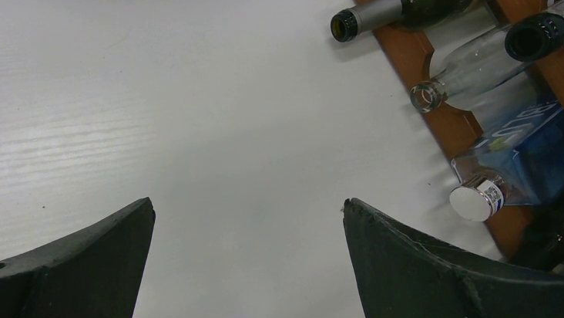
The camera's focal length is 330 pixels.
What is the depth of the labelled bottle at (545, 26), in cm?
20.9
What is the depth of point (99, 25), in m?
0.27
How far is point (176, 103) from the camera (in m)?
0.28
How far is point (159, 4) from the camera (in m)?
0.29
